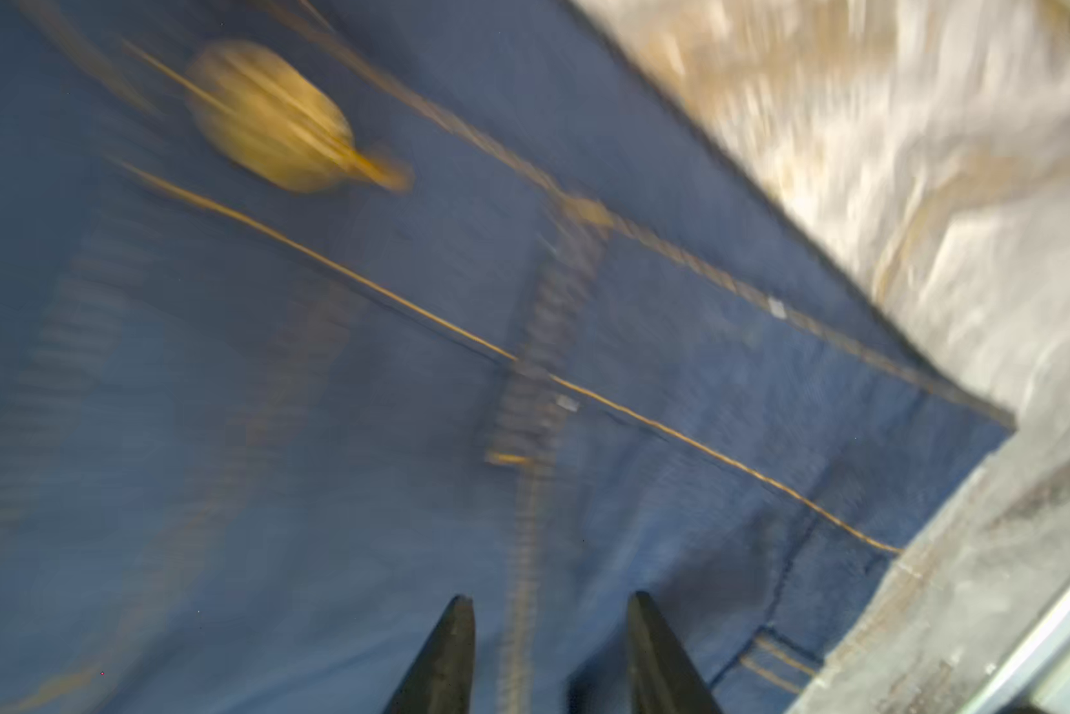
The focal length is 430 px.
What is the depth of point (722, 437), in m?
0.121
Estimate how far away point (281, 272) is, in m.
0.106
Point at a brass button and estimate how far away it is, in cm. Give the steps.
Location: (268, 119)
Opposite edges: (245, 167), (314, 85)
Span in the image = √((314 − 245)² + (167 − 85)²) = 107 px
Real span ≈ 2.4 cm
Depth = focal length × real span ÷ span in the image = 430 × 2.4 ÷ 107 = 9.6 cm
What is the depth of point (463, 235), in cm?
10.8
